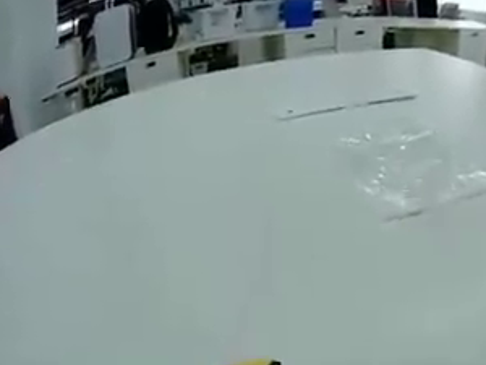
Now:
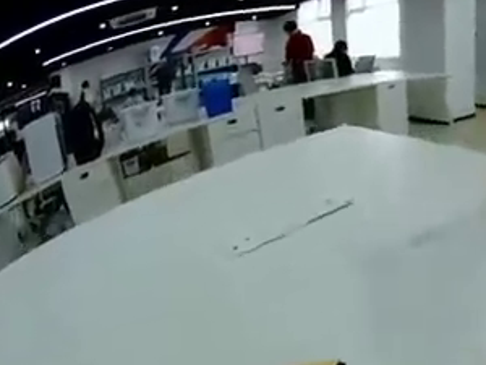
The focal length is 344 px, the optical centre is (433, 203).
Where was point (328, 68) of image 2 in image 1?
[411, 7]
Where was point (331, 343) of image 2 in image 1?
[356, 191]
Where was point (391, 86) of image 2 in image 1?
[474, 34]
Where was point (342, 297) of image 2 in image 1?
[381, 160]
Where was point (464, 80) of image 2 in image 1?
out of view
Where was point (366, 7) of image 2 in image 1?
out of view
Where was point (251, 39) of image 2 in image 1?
out of view
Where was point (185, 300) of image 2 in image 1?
[222, 144]
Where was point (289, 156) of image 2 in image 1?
[360, 60]
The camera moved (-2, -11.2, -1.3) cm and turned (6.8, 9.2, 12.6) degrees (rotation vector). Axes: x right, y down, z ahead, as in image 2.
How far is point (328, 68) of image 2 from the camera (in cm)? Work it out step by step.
Same point in image 1: (411, 7)
Lens distortion: too large to triangulate
Estimated depth ≈ 376.0 cm
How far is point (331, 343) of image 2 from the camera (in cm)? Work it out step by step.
Same point in image 1: (356, 191)
Lens distortion: too large to triangulate
Estimated depth ≈ 37.7 cm
